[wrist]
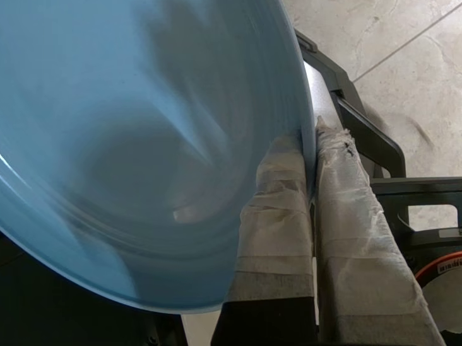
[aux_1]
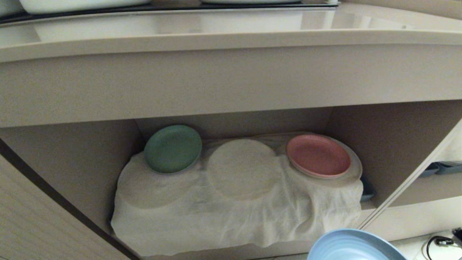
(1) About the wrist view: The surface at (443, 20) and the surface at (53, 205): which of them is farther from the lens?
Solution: the surface at (443, 20)
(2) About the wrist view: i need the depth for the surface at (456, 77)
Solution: 0.576m
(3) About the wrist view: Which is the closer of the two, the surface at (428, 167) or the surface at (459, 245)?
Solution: the surface at (459, 245)
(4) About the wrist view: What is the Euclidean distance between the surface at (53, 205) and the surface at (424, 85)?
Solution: 0.565m
